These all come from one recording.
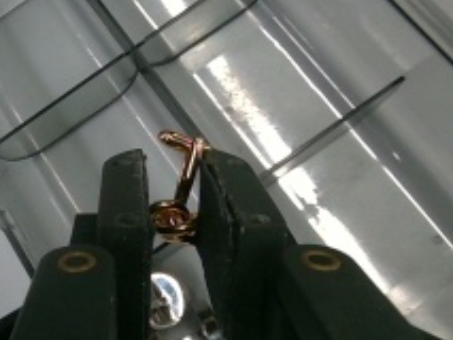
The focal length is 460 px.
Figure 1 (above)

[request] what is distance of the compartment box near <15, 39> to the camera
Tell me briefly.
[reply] Maybe 7.0 inches.
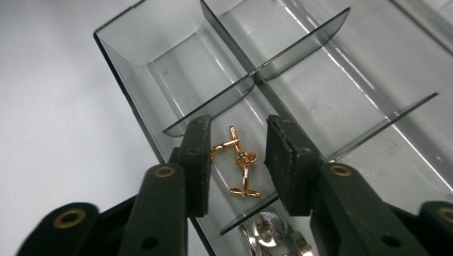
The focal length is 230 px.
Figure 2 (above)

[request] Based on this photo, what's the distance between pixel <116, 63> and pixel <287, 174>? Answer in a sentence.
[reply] I get 4.2 inches.
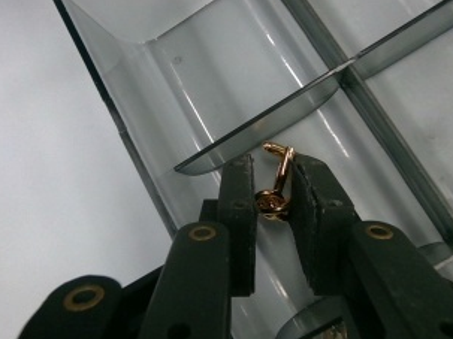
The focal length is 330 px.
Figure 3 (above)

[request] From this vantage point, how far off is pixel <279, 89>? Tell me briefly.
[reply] Looks like 4.7 inches.
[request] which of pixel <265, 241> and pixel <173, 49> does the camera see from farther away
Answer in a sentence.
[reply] Pixel <173, 49> sits farther back.
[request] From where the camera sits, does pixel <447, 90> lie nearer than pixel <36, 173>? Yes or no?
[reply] Yes.
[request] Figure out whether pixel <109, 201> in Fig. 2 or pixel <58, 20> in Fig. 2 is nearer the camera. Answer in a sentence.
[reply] Pixel <109, 201> in Fig. 2 sits closer.
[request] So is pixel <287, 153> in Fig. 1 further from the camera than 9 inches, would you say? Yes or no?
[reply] No.
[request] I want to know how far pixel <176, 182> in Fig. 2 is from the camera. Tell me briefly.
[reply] Approximately 2.6 inches.
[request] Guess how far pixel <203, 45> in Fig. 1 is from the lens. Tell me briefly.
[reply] Somewhere near 6.9 inches.
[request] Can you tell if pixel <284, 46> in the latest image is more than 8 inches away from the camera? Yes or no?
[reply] No.
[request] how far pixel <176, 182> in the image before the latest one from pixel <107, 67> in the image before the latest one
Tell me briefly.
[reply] Estimated: 5.6 inches.
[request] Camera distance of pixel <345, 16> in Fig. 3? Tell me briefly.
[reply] Depth: 4.5 inches.
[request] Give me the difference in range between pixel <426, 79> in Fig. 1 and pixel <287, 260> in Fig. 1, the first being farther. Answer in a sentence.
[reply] Pixel <426, 79> in Fig. 1 is farther by 3.7 inches.
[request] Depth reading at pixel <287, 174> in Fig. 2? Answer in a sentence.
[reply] I'd estimate 3.1 inches.
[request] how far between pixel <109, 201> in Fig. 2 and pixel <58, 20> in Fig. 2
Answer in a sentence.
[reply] I'd say 6.1 inches.
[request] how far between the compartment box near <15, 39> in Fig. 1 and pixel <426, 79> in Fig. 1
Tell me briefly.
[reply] Looks like 6.0 inches.
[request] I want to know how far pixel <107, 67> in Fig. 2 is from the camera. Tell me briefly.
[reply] Around 6.7 inches.
